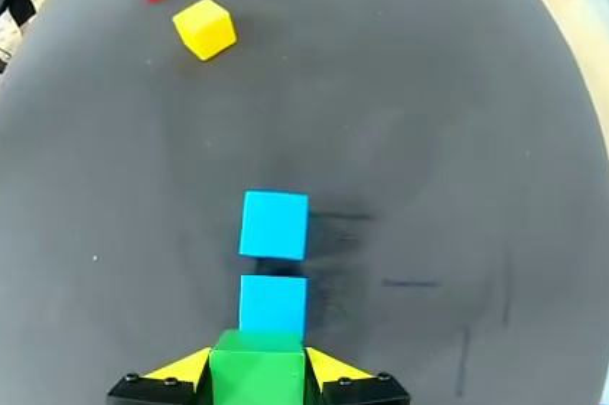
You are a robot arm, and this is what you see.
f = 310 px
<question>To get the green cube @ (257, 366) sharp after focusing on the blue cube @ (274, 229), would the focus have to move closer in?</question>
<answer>yes</answer>
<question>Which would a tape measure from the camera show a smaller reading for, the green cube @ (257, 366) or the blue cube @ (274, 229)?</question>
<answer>the green cube</answer>
